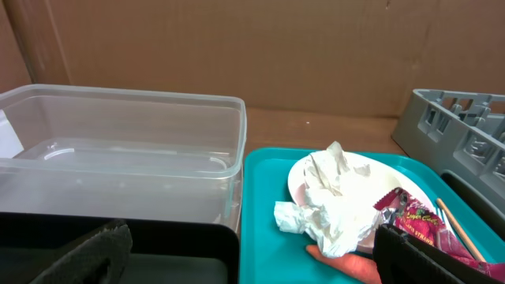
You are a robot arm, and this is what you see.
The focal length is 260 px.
If the gripper needs to retreat from the red snack wrapper, does it go left or right from the camera's viewpoint?
Left
Would the right arm have the shorter reach to the red snack wrapper, if arms stood at the photo's left and right edges?
Yes
